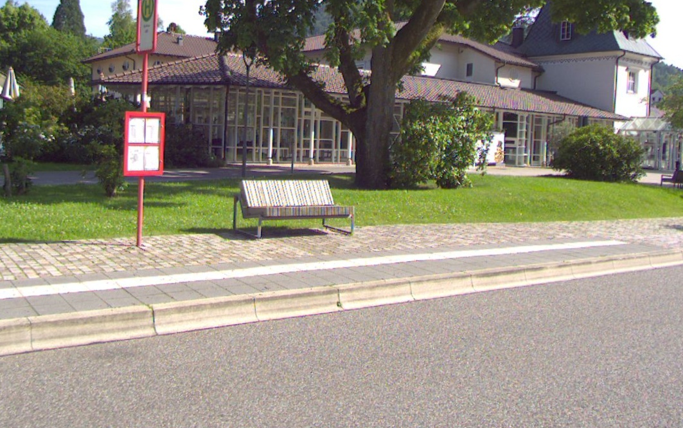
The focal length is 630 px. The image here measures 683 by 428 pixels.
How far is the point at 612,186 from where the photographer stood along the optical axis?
63.9ft

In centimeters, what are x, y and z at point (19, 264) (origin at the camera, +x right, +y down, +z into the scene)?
(-322, 50, 602)

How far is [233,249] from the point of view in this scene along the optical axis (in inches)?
300

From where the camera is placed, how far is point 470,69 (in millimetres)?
46750

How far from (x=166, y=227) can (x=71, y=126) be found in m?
20.7

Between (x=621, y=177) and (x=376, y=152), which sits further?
(x=621, y=177)

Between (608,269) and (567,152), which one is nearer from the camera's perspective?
(608,269)

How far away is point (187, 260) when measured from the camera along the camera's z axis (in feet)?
22.5

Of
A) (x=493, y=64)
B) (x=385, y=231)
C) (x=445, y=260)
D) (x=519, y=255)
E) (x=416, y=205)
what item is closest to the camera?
(x=445, y=260)

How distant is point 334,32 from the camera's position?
50.4 ft

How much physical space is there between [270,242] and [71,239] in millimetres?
2561

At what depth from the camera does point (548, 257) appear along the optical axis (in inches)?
354

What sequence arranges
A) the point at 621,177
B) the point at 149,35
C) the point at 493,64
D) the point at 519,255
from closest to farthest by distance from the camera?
the point at 149,35
the point at 519,255
the point at 621,177
the point at 493,64

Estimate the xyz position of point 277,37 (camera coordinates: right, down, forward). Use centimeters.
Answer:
(-146, -392, 1431)

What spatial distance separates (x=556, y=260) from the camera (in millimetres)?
9004

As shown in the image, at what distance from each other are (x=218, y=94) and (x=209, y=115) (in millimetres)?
3470

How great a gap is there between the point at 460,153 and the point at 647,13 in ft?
30.4

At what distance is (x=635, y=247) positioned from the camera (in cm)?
1046

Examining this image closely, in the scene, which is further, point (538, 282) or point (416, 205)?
point (416, 205)

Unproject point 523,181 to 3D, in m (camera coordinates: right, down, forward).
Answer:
(4.89, -0.88, 18.31)

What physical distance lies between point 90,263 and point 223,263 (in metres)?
1.42

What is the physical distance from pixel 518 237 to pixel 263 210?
14.0 ft

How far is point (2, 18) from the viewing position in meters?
65.1
